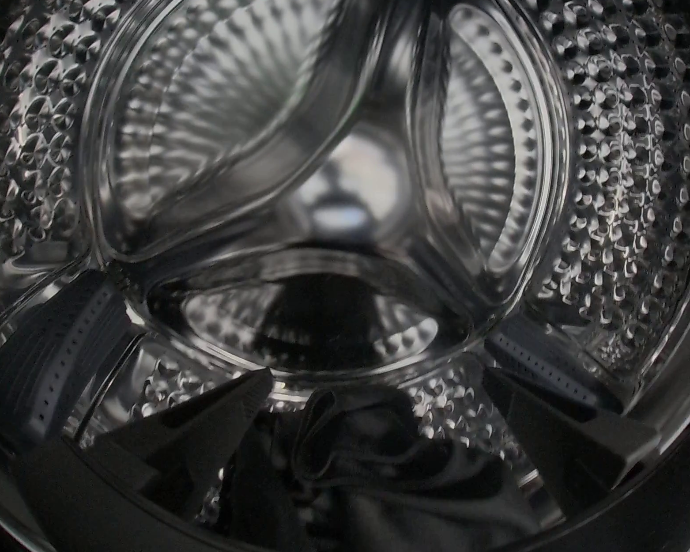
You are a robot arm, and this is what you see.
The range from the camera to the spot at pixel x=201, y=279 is 19.0 centimetres.
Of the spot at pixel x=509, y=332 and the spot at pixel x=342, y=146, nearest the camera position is the spot at pixel x=342, y=146.
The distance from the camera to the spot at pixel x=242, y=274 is 18.9 centimetres.
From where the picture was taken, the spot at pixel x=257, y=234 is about 16.3 centimetres away.
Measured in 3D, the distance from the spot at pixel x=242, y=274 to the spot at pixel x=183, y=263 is 5.5 centimetres.
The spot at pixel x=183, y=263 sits 18.0 centimetres from the camera.
